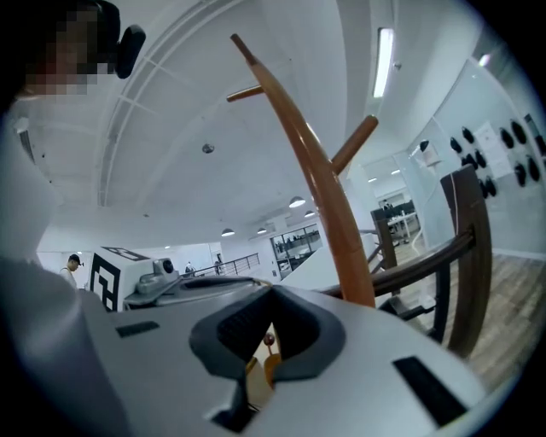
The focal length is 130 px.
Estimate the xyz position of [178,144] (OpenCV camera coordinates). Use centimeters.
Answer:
(-195.6, -150.8, 203.9)

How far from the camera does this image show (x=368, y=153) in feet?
7.955

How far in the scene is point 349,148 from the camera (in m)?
0.115

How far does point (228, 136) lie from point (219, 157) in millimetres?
633

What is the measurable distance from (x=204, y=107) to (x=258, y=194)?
3456 millimetres

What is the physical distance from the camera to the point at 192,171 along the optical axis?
2868mm

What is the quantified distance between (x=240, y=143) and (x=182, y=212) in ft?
11.921

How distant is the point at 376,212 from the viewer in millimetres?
1471

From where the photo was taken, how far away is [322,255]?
1.830 meters

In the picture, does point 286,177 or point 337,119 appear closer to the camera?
point 337,119

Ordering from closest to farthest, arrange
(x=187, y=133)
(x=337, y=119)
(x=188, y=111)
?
(x=337, y=119), (x=188, y=111), (x=187, y=133)

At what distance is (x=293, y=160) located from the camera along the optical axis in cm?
360.4

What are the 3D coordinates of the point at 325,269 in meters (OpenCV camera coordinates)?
(0.744, 0.744, 1.743)

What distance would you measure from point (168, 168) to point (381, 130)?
5326mm

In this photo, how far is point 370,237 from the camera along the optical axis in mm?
1618

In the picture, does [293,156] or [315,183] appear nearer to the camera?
[315,183]

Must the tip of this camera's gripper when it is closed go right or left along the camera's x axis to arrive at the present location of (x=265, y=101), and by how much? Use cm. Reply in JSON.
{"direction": "left", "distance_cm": 15.4}

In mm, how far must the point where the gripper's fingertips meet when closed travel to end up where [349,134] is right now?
1734

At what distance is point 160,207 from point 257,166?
11.973 feet

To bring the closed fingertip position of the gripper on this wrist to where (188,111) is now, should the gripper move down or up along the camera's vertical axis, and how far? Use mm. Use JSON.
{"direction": "up", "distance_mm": 1861}

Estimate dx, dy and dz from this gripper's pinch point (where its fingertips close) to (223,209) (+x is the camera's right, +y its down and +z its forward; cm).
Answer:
(-210.1, -43.0, 499.4)

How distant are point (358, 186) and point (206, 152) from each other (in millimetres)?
3040

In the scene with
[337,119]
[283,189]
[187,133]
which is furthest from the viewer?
[283,189]

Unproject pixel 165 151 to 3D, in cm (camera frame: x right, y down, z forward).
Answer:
(-231.1, -141.6, 202.9)

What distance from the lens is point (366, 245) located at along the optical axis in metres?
1.623

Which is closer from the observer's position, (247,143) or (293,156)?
(247,143)

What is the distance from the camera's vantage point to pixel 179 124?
167.5 cm
